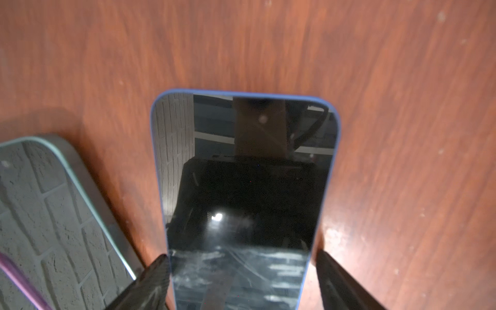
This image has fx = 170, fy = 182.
Question: What is the two-direction offset between the gripper axis and the blue-edged phone at pixel (241,166)? A rough figure will do.
Answer: left 0 in, up 2 in

